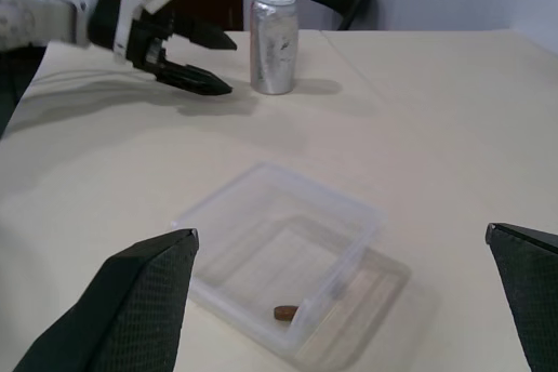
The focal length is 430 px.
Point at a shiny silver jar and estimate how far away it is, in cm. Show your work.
Position in the image: (274, 5)
Endpoints: (251, 40), (297, 40)
Size in the image = 297 - 251 = 46 px
Real size: about 5.5 cm
Depth = focal length * real size / size in the image = 430 * 5.5 / 46 = 51.4 cm
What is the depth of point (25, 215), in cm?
32.7
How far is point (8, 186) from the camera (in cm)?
35.1
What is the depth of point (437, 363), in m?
0.262
